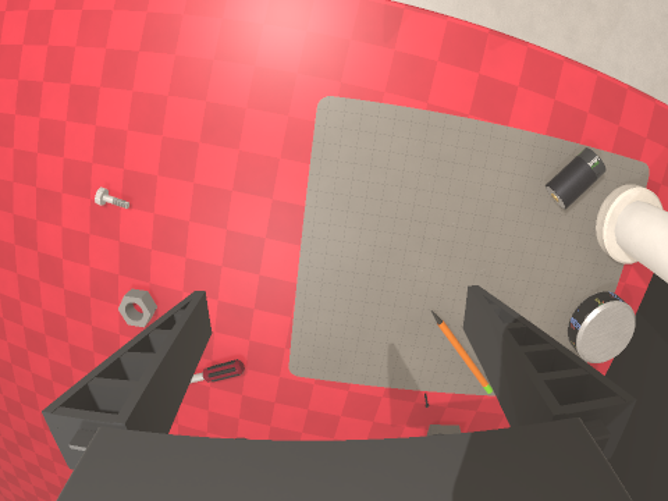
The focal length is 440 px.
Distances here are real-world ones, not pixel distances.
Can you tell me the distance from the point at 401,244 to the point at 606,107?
270 millimetres

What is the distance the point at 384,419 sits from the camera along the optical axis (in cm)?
52.6

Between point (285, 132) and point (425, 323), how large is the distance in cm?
25.4

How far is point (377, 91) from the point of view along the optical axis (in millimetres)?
395

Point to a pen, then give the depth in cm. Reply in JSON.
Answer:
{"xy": [462, 354], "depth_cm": 47.8}

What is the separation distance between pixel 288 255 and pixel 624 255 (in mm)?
377

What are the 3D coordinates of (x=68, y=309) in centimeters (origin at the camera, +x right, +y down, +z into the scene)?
(-34.9, 7.8, 49.7)

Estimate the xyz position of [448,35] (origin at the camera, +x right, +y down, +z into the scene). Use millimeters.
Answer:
(110, -206, 372)

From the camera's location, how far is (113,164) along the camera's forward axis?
43.0 centimetres

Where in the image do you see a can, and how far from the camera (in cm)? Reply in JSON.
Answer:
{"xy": [601, 327], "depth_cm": 43.1}

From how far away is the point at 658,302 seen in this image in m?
0.73

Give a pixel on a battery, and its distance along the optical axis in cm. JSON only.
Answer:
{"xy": [575, 178], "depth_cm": 38.1}

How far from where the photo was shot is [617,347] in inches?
17.27

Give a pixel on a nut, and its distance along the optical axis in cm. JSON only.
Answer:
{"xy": [132, 312], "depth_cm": 48.2}

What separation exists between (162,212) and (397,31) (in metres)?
0.31

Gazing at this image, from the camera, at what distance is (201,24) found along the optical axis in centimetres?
37.8

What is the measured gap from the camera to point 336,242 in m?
0.45

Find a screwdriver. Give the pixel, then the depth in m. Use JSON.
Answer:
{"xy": [220, 372], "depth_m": 0.490}

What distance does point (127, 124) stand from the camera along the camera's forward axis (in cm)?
41.5

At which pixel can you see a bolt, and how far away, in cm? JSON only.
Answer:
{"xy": [105, 198], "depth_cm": 43.0}
